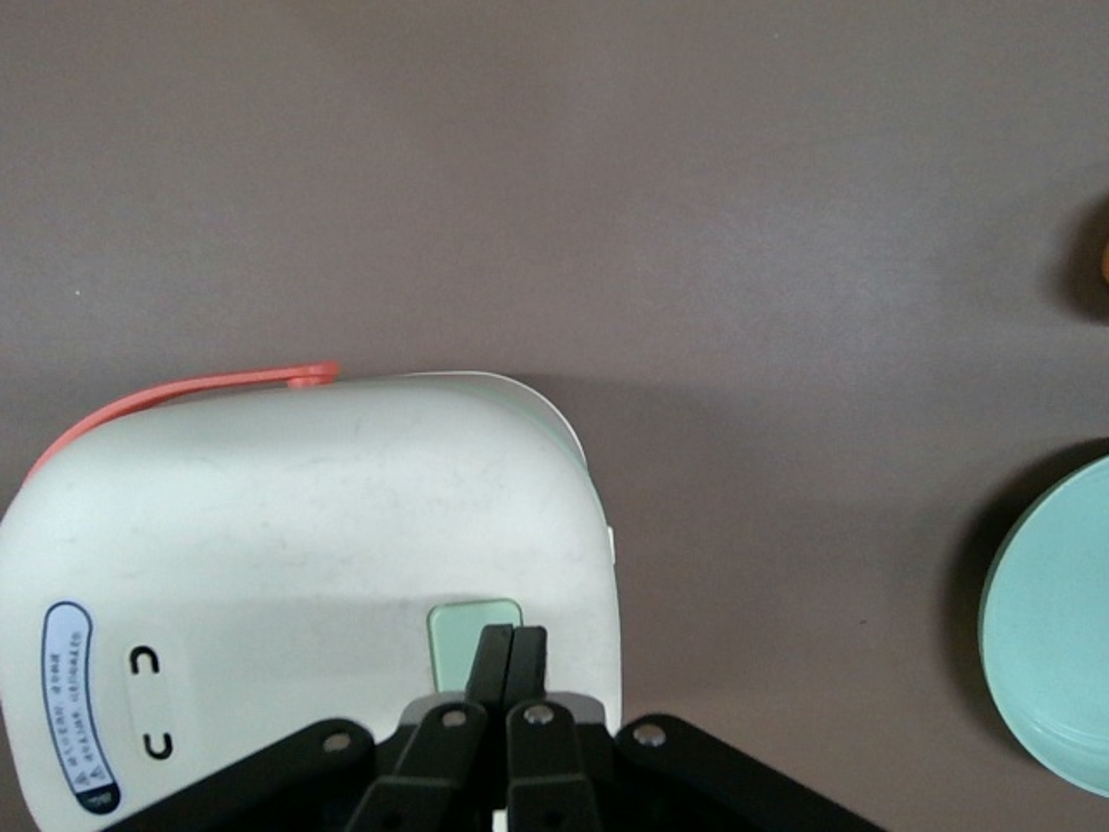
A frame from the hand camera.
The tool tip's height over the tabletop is 0.209 metres.
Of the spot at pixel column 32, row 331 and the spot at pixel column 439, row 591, the spot at pixel column 32, row 331 is lower.
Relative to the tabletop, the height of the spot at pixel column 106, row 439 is 0.168 metres.
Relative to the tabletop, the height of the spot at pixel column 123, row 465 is 0.175 metres.
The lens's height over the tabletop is 0.357 metres.
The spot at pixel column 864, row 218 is 0.000 metres above the tabletop.
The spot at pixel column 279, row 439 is 0.175 metres above the tabletop.
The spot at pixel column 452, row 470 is 0.178 metres above the tabletop.
